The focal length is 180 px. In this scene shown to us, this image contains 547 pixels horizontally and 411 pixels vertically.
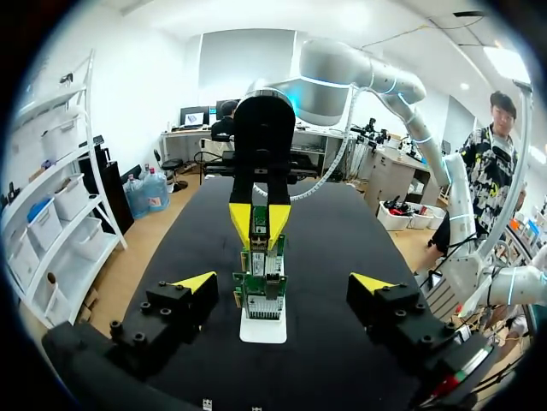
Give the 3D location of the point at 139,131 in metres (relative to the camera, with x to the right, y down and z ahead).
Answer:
(-1.927, -1.054, 1.694)

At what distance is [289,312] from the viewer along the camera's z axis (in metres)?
0.298

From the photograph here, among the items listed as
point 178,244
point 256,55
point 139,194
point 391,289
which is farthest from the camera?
point 256,55

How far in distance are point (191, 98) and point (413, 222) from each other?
3.981 m

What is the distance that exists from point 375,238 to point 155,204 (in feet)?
6.868

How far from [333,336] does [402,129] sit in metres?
3.702

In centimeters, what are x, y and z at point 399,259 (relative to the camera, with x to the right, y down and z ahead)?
(33.6, 14.4, 42.1)

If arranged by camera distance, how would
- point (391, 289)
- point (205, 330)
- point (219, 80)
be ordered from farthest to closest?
1. point (219, 80)
2. point (205, 330)
3. point (391, 289)

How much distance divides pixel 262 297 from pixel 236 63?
11.025ft

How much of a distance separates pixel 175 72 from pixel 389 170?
3587 mm

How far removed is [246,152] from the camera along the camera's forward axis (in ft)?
0.662

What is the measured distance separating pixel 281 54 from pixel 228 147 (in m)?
2.071

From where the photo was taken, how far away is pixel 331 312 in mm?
301

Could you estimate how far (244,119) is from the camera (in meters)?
0.173

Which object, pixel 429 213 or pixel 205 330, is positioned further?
pixel 429 213

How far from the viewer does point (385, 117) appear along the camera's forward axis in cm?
258.1

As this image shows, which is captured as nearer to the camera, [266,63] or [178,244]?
[178,244]

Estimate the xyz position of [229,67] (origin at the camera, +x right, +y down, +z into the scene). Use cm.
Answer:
(-89.6, -242.0, 226.4)

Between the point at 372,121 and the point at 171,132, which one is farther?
the point at 171,132

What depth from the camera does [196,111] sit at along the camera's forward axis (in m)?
2.488

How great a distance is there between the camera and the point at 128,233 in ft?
4.386

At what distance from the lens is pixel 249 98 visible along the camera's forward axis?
0.515 ft

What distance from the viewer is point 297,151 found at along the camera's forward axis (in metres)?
2.625
